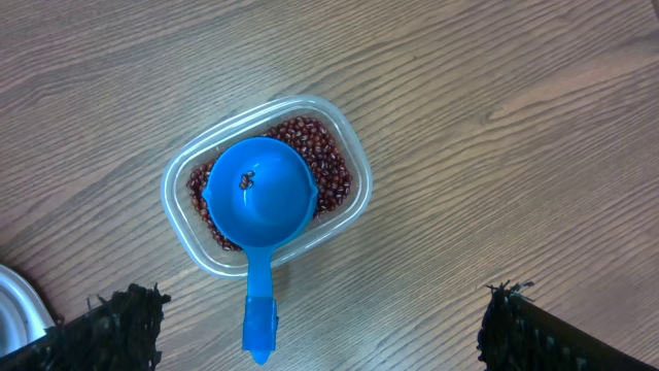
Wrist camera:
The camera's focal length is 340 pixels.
Is the spot at (269, 168) more in the foreground than the spot at (484, 89)? Answer yes or no.
yes
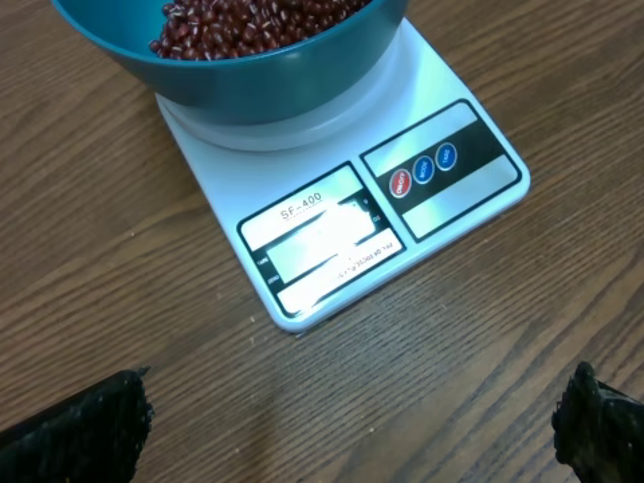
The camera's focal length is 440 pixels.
Is the spot at (235, 459) more in the foreground than the spot at (51, 195)? Answer yes or no.
yes
